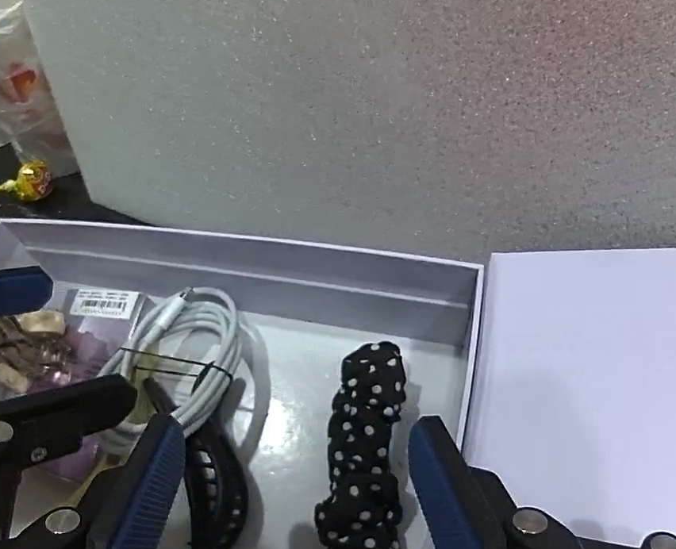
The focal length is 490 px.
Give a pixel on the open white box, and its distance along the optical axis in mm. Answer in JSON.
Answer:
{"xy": [243, 249], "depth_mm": 170}

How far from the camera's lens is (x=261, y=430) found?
0.182 metres

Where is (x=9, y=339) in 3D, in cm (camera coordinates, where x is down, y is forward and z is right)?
(2.8, 17.8, -14.3)

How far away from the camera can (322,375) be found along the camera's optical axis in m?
0.191

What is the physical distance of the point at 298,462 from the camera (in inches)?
6.84

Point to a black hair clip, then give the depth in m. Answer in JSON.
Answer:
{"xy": [215, 507], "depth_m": 0.150}

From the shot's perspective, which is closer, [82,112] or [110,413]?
[110,413]

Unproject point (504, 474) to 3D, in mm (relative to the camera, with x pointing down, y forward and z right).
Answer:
(47, 106, 41)

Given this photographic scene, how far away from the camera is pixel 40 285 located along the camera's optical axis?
6.14 inches

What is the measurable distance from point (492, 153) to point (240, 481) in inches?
5.47

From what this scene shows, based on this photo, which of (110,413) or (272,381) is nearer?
(110,413)

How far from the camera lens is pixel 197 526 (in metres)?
0.149

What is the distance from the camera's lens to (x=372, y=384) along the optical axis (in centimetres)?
16.0

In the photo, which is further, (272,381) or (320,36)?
(272,381)

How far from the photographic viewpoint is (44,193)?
281mm

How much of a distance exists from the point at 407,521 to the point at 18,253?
0.716 ft

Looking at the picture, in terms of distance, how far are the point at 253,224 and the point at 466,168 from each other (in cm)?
10.3

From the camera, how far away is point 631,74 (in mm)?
95

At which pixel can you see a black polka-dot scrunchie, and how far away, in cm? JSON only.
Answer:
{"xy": [363, 491], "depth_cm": 14.4}

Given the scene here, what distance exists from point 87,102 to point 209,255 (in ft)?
0.356
